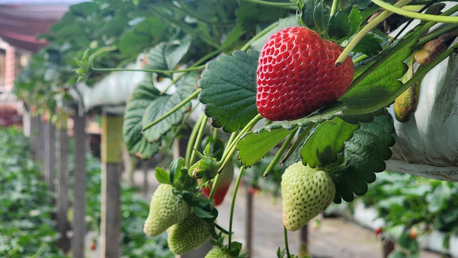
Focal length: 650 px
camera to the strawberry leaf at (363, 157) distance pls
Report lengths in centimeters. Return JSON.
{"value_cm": 35.4}
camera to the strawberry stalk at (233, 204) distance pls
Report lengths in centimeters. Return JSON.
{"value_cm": 39.8}
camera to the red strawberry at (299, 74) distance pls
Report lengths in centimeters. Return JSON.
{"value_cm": 28.5}
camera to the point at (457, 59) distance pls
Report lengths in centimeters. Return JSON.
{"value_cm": 30.2}
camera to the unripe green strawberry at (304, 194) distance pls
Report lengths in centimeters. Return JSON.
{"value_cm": 33.6}
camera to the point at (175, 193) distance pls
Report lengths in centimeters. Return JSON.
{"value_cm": 39.1}
